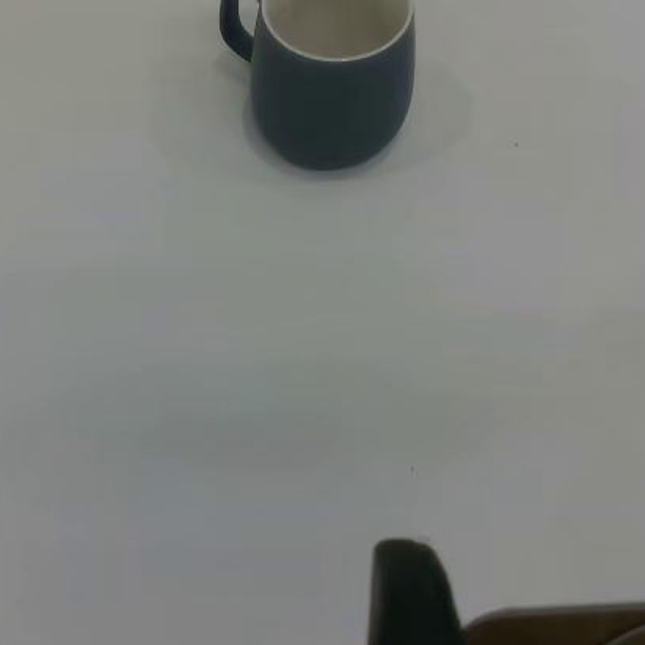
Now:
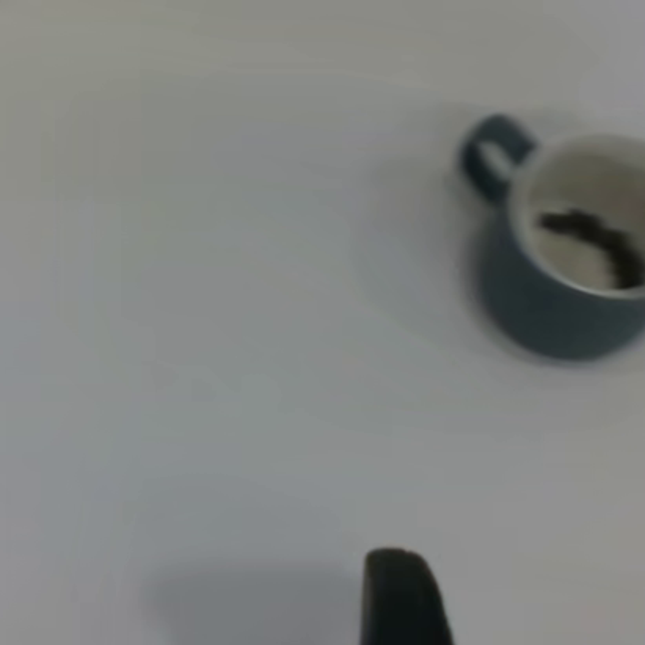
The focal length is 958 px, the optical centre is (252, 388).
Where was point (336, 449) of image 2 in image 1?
[162, 283]
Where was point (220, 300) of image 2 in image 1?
[32, 190]
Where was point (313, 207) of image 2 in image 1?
[98, 105]
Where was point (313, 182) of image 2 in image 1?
[94, 86]
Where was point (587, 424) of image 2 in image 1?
[368, 216]
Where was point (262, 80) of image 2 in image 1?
[33, 21]
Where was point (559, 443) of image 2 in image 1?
[349, 235]
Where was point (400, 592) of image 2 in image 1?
on the gripper
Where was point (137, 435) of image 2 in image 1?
out of view
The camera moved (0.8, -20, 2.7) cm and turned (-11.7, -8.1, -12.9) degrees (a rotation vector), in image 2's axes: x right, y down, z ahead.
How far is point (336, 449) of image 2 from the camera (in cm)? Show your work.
In image 1: (162, 283)
Lens distortion: small
Without the rotation = (162, 283) rotated by (11.7, 8.1, 12.9) degrees = (346, 76)
Disparity in y = 76 - 449 = -373 px
Pixels from centre = 76 - 388 = -312 px
Depth = (focal length × move down - pixels from centre × move ahead) / disparity = (958 × (-20) - (-312) × 2.7) / (-373) = (-19160 - (-842.4)) / (-373) = -18317.6 / (-373) = 49.1 cm
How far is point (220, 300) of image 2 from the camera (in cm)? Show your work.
In image 1: (32, 190)
Lens distortion: small
Without the rotation = (32, 190) rotated by (11.7, 8.1, 12.9) degrees = (234, -51)
Disparity in y = -51 - 300 = -351 px
Pixels from centre = -51 - 388 = -439 px
Depth = (focal length × move down - pixels from centre × move ahead) / disparity = (958 × (-20) - (-439) × 2.7) / (-351) = (-19160 - (-1185.3)) / (-351) = -17974.7 / (-351) = 51.2 cm
